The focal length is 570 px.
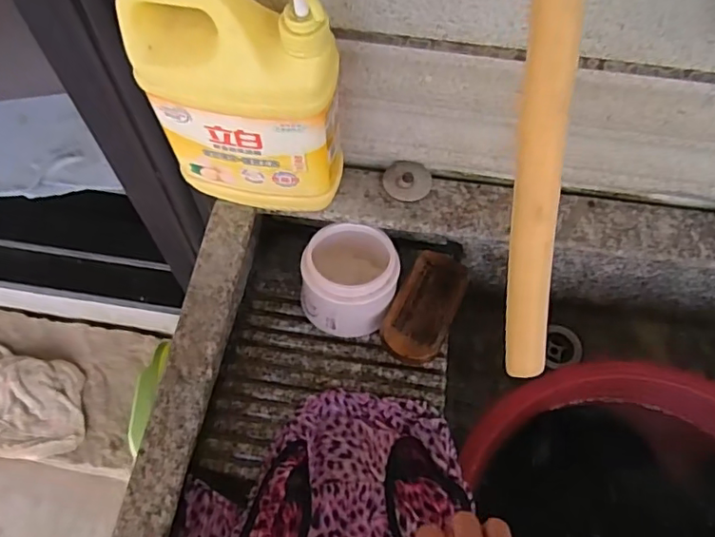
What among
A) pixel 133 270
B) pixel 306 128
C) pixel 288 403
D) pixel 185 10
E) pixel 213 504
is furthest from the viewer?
pixel 133 270

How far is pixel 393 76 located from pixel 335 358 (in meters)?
0.27

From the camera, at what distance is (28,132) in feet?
3.92

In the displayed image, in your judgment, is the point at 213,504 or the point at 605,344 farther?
the point at 605,344

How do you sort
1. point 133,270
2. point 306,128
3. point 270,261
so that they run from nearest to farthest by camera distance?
point 306,128
point 270,261
point 133,270

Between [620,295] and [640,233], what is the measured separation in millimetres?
166

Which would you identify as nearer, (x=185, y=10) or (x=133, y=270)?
(x=185, y=10)

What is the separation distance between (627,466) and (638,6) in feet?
1.36

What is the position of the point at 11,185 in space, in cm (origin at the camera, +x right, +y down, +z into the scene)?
(-69.8, -16.7, 114.4)

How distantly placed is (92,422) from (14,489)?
0.22 metres

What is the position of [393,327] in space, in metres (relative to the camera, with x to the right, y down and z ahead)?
(0.034, 0.057, 0.552)

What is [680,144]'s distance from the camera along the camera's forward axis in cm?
48.1

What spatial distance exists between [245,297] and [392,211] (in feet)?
0.60

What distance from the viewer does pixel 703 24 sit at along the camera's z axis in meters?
0.40

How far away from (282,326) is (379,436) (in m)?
0.15

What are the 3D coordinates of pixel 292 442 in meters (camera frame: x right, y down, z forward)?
(-0.058, 0.155, 0.505)

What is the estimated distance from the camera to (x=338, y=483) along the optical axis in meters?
0.49

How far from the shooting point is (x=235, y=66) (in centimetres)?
38.6

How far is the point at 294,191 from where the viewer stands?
50.2 cm

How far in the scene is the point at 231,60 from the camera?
15.10 inches

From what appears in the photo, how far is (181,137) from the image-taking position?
46.6 cm

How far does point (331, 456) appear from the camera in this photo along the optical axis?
507 mm

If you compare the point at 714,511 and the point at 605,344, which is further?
the point at 605,344
